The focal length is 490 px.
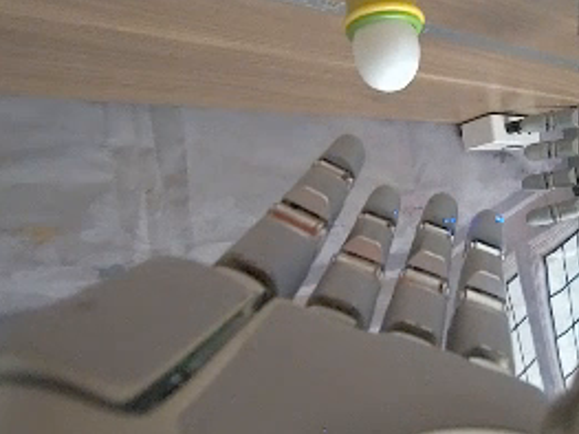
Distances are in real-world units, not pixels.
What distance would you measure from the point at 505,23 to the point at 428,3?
9.6 cm

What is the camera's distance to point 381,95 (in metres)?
0.60

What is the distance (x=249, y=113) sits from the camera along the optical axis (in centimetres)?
61.9

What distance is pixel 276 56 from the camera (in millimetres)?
463

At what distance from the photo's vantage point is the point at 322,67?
497mm

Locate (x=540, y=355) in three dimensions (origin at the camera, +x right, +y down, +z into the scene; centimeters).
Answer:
(46.0, 24.2, 82.4)

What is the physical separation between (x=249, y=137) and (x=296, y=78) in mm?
112

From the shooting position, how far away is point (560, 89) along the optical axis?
2.095 feet

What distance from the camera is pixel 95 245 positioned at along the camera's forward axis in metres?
0.53

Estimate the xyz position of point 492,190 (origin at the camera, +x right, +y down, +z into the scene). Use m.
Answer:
(0.364, -0.045, 0.832)

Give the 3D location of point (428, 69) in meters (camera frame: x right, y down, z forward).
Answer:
(0.152, -0.152, 0.525)

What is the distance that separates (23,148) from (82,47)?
132 mm

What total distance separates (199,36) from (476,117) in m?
0.52

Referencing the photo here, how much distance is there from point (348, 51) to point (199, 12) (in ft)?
0.47

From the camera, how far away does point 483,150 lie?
0.84 m

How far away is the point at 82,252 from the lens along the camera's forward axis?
1.715ft

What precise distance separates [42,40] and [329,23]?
199mm

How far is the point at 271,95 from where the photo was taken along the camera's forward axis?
0.57 m
